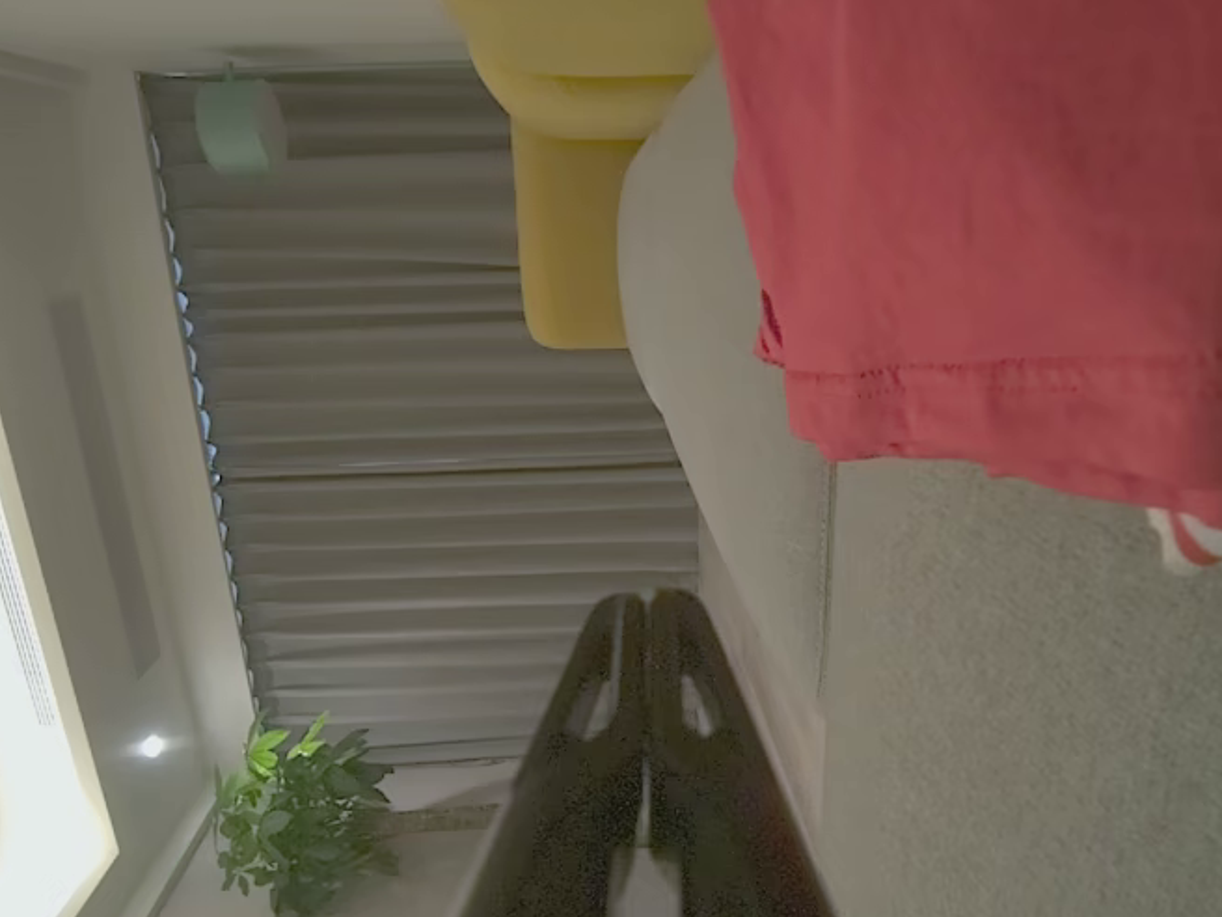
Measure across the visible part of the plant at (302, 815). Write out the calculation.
Real span ≈ 72.2 cm
Edge pixels: (223, 881), (369, 762)
Apparent span = √((369 − 223)² + (881 − 762)²) = 188 px
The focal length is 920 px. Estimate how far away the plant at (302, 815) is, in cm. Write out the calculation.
Depth = focal length × real span ÷ apparent span = 920 × 72.2 ÷ 188 = 353.3 cm
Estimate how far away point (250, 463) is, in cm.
384.7
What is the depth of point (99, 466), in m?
3.558
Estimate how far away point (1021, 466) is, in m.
0.164
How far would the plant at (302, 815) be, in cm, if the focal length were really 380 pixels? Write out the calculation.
Depth = focal length × real span ÷ apparent span = 380 × 72.2 ÷ 188 = 145.9 cm
